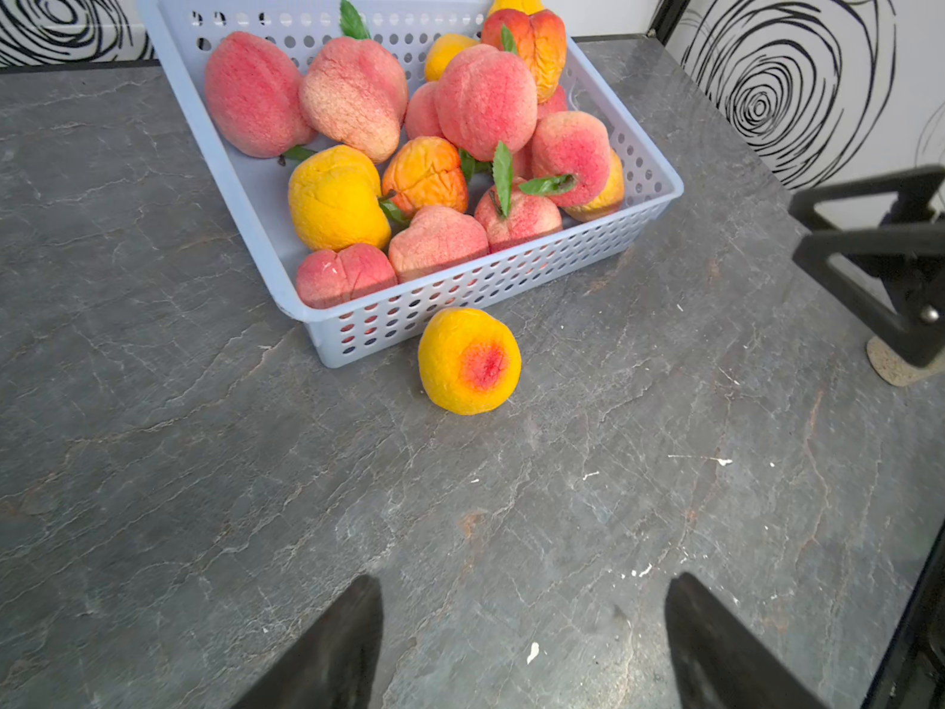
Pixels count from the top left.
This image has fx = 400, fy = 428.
the round yellow-orange peach at (469,362) less than 8.6 cm from the end effector fingertips
(yes/no) No.
What is the forward (approach-axis) distance from the jaw tips to the perforated pale-blue plastic basket at (448,299)? 21.0 cm more.
left or right of the gripper, the perforated pale-blue plastic basket at (448,299)? Left, judging by the image.
